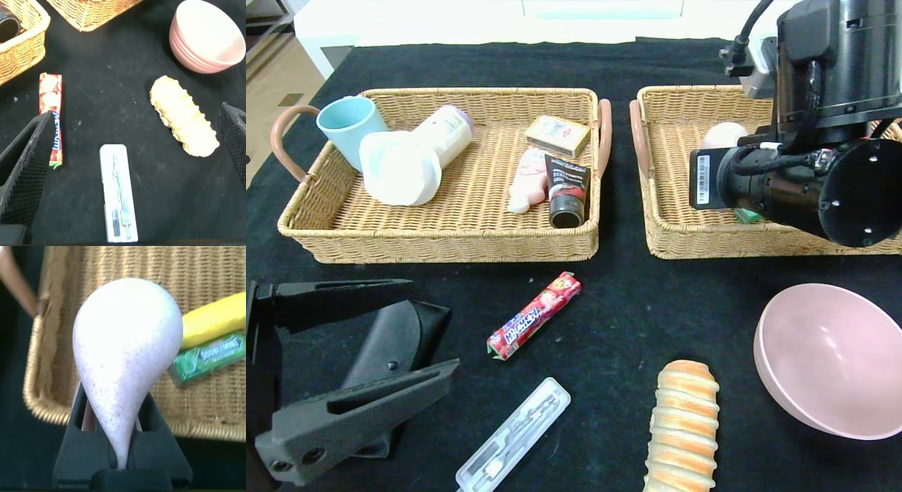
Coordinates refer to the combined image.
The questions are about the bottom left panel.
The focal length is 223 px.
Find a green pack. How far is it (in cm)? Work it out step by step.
Pixel: (210, 355)
Edge pixels: (203, 344), (213, 369)
Apparent size = sqrt((213 - 203)**2 + (369 - 344)**2) = 27 px
True size ~ 2.8 cm
Depth = focal length * true size / apparent size = 223 * 2.8 / 27 = 23.1 cm
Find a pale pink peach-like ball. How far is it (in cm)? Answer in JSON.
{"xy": [124, 348], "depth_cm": 7.7}
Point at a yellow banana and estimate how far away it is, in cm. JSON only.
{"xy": [244, 311], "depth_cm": 22.2}
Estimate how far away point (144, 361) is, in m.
0.078
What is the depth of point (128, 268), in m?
0.269
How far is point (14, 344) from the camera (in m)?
0.258
